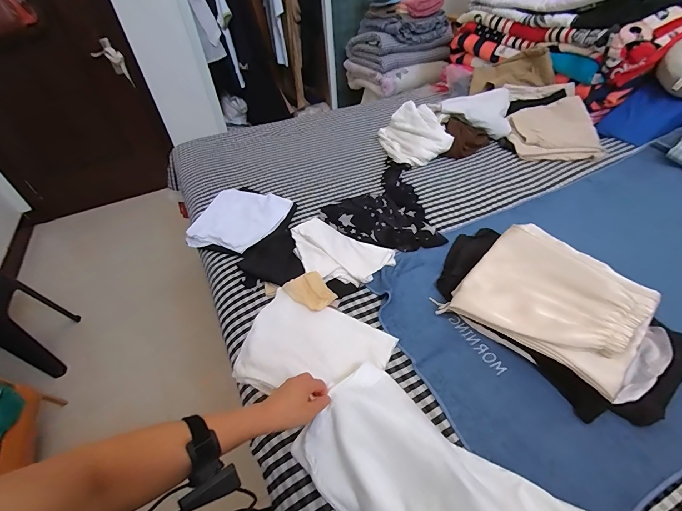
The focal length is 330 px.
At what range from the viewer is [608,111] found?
1457 mm

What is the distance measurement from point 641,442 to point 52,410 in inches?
70.67

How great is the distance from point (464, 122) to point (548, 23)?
0.655m

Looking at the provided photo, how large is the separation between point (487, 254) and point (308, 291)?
44.6 cm

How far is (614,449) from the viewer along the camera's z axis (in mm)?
561

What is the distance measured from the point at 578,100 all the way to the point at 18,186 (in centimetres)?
297.1

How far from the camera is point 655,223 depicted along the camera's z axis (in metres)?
1.007

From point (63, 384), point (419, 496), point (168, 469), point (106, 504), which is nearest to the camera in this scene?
point (106, 504)

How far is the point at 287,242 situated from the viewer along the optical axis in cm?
87.8

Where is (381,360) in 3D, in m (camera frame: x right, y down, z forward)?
(0.084, 0.216, 0.672)

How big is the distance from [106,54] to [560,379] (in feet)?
8.306

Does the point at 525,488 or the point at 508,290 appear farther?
the point at 508,290

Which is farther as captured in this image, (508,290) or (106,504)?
(508,290)

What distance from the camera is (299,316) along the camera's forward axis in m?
0.744

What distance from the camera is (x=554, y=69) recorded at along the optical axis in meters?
1.449

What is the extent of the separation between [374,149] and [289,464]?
50.34 inches

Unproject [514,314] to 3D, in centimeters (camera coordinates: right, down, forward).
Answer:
(36.4, 12.4, 68.4)

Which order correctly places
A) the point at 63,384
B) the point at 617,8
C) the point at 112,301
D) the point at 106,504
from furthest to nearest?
1. the point at 112,301
2. the point at 63,384
3. the point at 617,8
4. the point at 106,504

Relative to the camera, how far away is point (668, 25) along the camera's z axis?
126.8 cm

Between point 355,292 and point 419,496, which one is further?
point 355,292

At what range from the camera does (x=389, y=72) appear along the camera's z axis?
2.342 meters

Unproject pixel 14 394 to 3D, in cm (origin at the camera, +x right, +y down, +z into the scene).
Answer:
(-115.9, 49.2, 115.8)

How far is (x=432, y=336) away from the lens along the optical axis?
28.63 inches
